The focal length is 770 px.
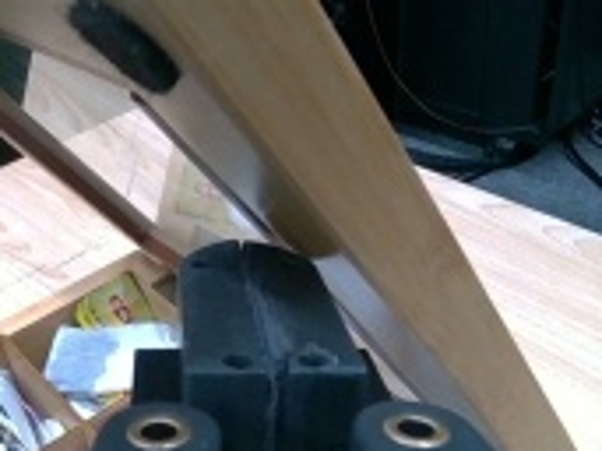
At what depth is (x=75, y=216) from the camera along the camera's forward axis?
20.80 inches

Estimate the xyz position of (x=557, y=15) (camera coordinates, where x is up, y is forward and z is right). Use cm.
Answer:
(42.6, 167.3, 51.3)

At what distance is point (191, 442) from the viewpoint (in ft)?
0.23

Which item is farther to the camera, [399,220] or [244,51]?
[399,220]

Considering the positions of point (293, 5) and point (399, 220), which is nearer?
point (293, 5)

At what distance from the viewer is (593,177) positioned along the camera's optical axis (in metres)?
1.82

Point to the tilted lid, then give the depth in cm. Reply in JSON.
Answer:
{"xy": [227, 22], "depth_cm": 7.1}

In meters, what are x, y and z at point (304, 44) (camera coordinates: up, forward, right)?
(0.018, 0.079, 0.000)

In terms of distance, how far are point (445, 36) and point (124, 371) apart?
157.4 centimetres

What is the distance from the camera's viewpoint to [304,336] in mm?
86

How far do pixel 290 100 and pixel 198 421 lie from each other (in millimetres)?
33

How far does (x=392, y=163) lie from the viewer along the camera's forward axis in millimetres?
95

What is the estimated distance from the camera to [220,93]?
0.07 metres

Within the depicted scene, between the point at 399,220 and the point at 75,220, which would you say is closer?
the point at 399,220

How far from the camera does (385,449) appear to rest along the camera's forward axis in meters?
0.07

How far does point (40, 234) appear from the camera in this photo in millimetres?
510

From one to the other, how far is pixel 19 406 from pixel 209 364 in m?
0.24
